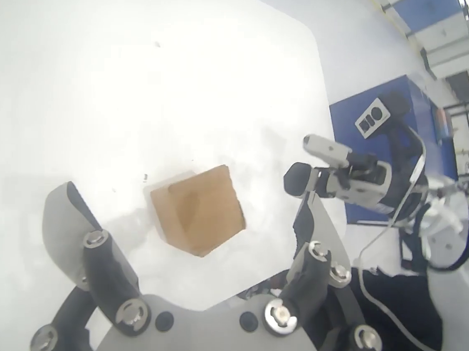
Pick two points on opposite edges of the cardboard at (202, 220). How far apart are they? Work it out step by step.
Real size: about 8.2 cm
Edge pixels: (187, 179), (213, 249)
Apparent size = sqrt((213 - 187)^2 + (249 - 179)^2) = 75 px
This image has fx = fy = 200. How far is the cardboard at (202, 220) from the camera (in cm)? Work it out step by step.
Depth = focal length * real size / apparent size = 200 * 8.2 / 75 = 21.9 cm
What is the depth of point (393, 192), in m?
0.220
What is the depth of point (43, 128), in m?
0.219
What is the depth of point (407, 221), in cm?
23.2
